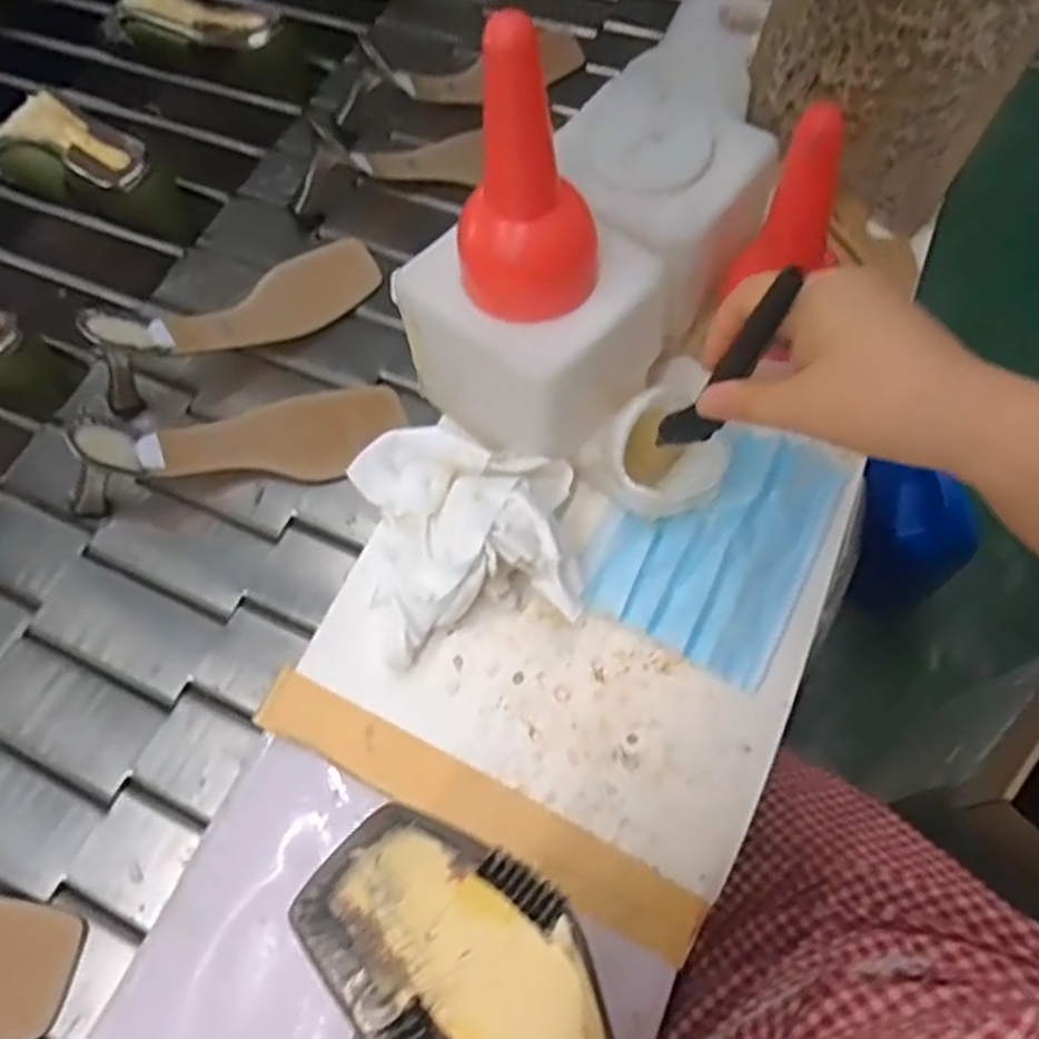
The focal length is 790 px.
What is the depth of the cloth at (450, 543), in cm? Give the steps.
Edge pixels: (370, 444), (413, 662)
True size ≈ 12.6 cm
Apparent size = √((413 - 370)² + (662 - 444)²) = 222 px
Depth = focal length × true size / apparent size = 790 × 12.6 / 222 = 44.8 cm
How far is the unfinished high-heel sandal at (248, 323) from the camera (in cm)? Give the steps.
Edge pixels: (107, 364), (375, 259)
True size ≈ 22.2 cm
Apparent size = √((375 - 107)² + (364 - 259)²) = 288 px
Depth = focal length × true size / apparent size = 790 × 22.2 / 288 = 60.9 cm
